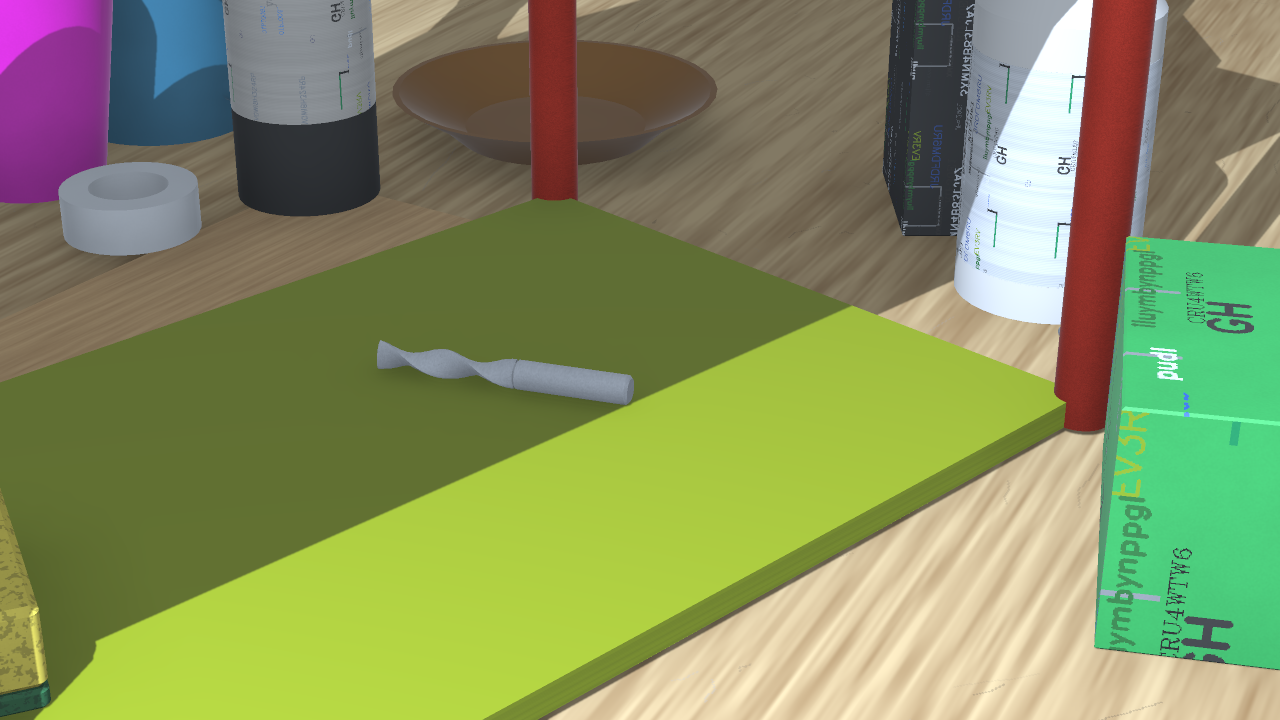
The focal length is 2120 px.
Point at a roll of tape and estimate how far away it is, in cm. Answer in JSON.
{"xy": [130, 208], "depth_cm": 83.3}
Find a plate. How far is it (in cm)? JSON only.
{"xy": [604, 97], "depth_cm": 101.1}
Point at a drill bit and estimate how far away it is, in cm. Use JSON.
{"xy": [515, 374], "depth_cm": 70.7}
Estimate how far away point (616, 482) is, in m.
0.655
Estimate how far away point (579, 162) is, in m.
0.938
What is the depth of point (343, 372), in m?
0.724
